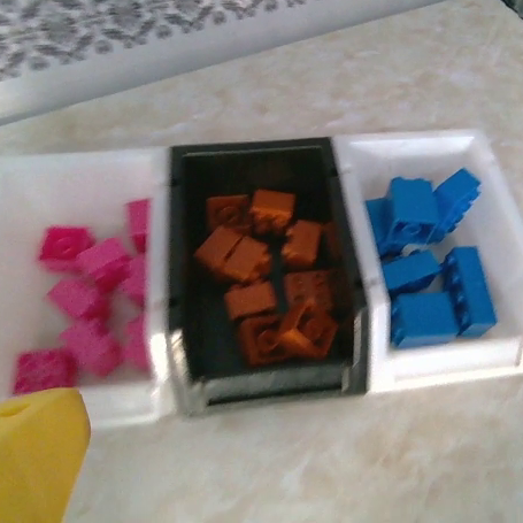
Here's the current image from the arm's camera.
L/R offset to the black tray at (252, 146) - left by 1.7 inches
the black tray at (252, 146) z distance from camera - 13.0 inches
